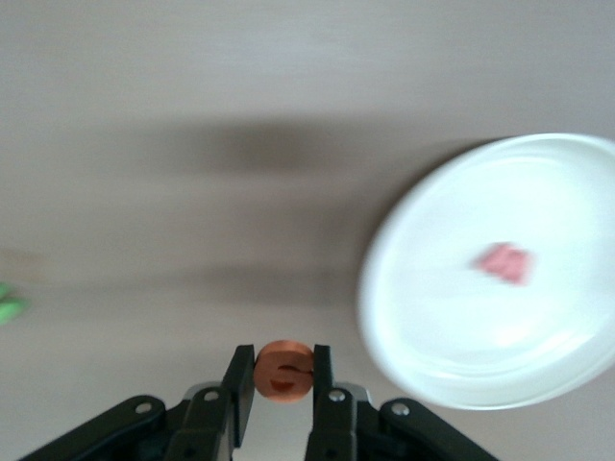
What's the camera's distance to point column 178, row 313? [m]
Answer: Around 0.260 m.
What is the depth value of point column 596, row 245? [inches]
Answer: It's roughly 9.8 in from the lens.
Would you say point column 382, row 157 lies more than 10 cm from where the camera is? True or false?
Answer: True
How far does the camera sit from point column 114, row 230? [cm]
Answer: Point column 114, row 230 sits about 23.8 cm away.
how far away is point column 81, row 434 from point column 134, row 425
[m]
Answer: The distance is about 0.013 m.
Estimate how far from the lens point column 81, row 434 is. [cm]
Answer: Estimated at 9.8 cm.
